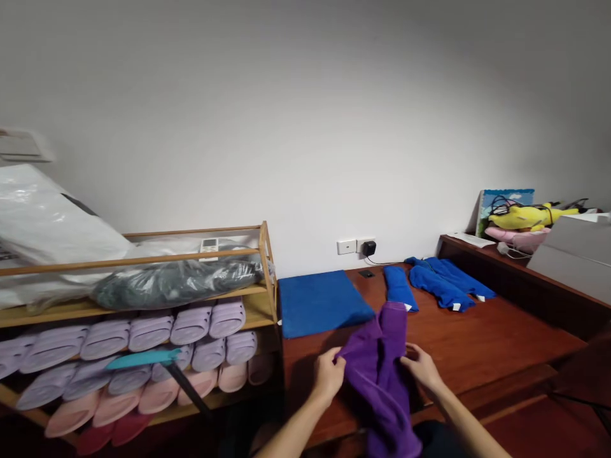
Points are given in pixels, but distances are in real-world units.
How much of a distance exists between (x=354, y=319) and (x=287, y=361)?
8.79 inches

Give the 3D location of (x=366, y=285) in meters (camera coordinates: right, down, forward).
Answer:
(0.257, 0.310, 0.815)

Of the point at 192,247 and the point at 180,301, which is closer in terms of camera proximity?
the point at 180,301

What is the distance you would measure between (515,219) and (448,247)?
339mm

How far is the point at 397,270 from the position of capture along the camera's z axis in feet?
2.779

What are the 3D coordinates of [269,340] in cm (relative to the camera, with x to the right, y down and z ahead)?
(-13.0, 55.5, 80.4)

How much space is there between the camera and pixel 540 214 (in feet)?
2.177

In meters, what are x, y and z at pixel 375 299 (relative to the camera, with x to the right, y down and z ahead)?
(0.258, 0.340, 0.713)

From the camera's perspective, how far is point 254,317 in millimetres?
716

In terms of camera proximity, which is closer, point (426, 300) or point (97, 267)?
point (97, 267)

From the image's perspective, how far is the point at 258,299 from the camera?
795mm

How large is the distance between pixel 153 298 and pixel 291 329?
1.207 feet

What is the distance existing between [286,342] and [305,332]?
58 mm

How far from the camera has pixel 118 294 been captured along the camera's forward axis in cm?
55.1

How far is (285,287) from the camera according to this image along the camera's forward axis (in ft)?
2.691

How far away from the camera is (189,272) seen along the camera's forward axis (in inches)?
22.19

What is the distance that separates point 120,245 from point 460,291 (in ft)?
3.486

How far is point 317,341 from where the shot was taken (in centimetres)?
56.1

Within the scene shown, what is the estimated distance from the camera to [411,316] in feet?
2.083

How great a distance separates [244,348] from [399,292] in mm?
609
